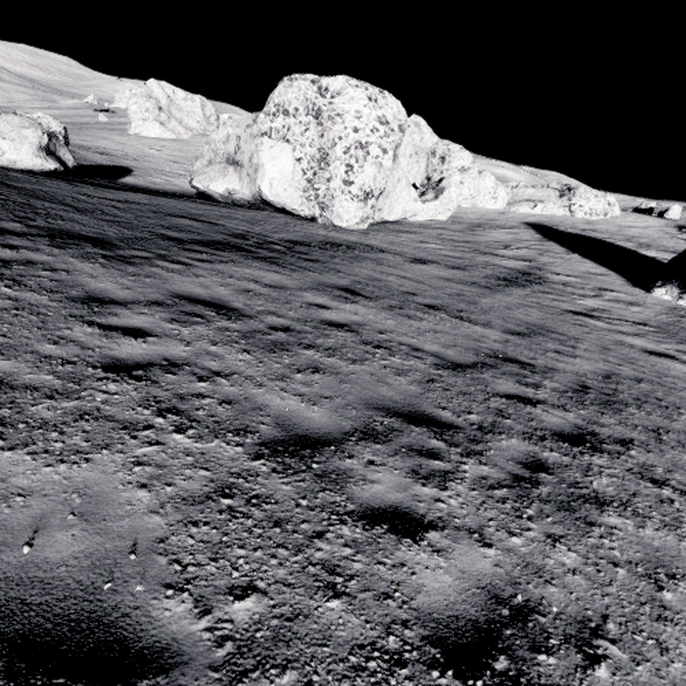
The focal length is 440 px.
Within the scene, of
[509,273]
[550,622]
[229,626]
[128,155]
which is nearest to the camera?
[229,626]

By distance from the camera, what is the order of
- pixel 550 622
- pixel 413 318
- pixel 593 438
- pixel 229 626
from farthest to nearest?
1. pixel 413 318
2. pixel 593 438
3. pixel 550 622
4. pixel 229 626

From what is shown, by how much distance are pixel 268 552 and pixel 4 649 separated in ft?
4.90

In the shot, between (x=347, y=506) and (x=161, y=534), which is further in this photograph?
(x=347, y=506)

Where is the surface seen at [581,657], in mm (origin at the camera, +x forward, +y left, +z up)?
(3014, -1546, -2054)

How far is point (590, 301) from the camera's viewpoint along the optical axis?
17.9 m

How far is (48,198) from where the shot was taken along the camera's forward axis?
13230mm

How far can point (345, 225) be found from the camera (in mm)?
23520

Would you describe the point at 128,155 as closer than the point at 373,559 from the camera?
No

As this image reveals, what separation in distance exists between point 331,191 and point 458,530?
69.7 feet

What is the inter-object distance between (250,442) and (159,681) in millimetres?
2119

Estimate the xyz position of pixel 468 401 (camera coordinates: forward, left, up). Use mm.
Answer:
(6457, -1787, -829)

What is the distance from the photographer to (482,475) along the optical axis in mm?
4732

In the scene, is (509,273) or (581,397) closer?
(581,397)

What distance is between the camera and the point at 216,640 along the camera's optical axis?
95.4 inches

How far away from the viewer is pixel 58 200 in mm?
13168

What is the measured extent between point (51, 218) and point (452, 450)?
10979mm

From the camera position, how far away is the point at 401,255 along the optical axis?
61.1 ft

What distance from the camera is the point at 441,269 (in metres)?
17.5

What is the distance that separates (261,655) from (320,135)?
23230 millimetres

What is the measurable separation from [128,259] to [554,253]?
25131mm

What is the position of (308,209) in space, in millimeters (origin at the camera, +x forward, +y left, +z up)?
(24045, 1983, 7423)

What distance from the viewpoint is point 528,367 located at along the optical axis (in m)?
8.79
